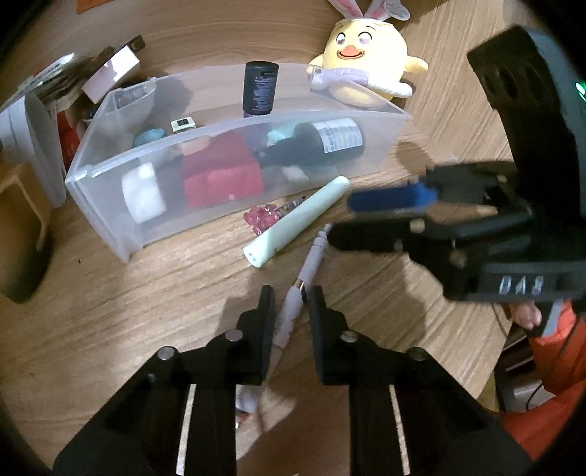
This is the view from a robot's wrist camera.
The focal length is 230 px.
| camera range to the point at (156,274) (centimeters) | 13 |
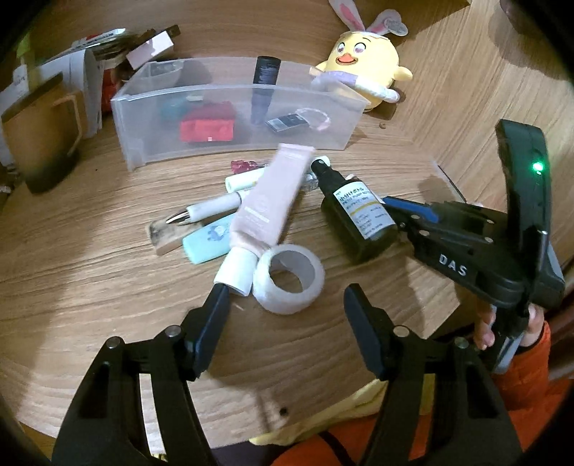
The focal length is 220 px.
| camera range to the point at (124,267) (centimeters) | 12 |
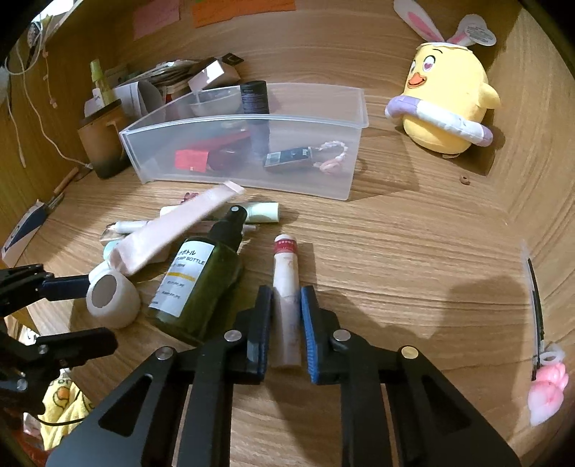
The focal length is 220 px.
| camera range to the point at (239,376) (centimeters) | 6 |
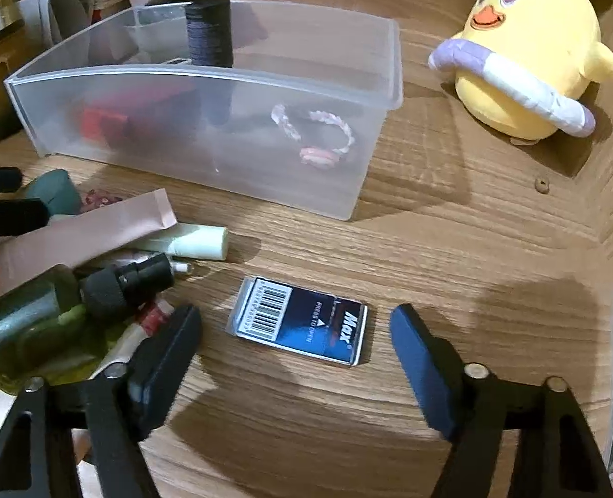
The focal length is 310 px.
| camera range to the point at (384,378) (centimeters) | 11 |
